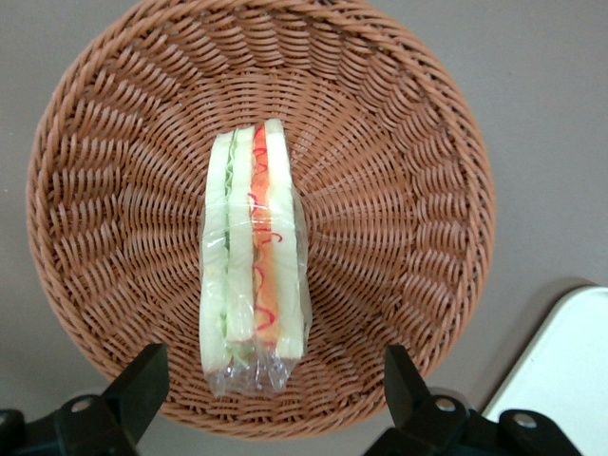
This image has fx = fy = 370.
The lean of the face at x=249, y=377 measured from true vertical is 74°.
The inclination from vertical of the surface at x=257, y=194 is 49°.
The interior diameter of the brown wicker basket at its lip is 27.6 cm.
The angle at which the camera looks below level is 80°.
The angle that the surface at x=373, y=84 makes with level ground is 66°.
